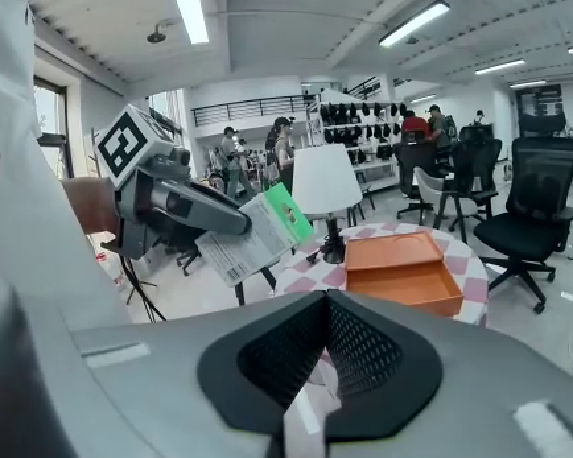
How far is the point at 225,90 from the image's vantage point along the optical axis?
13.882ft

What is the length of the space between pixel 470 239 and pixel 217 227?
87.90 inches

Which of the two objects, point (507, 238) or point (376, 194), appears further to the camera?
point (376, 194)

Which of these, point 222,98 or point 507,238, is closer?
point 507,238

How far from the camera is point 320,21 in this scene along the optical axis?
183.5cm

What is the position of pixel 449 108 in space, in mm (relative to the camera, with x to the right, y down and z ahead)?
(4577, -3377, 3816)

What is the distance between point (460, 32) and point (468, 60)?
1.590 meters

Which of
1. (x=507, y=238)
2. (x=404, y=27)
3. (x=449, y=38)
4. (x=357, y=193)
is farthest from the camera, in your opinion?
(x=449, y=38)

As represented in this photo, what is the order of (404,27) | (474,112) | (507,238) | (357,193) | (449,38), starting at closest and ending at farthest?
1. (357,193)
2. (507,238)
3. (404,27)
4. (449,38)
5. (474,112)

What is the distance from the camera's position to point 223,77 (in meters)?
2.884

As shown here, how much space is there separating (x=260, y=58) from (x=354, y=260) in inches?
149.65

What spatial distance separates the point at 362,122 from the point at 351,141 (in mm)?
480

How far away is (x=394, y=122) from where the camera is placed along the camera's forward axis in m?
3.185

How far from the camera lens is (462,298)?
0.941 feet

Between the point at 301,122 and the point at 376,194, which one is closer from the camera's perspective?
the point at 376,194

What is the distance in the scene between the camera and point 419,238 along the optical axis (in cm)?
47.9

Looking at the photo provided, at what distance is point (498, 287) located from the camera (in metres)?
0.908

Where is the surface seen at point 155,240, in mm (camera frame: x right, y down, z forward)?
(-153, 17, 223)

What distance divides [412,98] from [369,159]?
3.259m

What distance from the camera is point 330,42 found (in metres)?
2.396

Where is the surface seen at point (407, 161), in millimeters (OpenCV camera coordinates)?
(1348, -742, 1882)

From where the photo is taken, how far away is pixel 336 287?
526 millimetres

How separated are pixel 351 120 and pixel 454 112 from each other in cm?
390.2
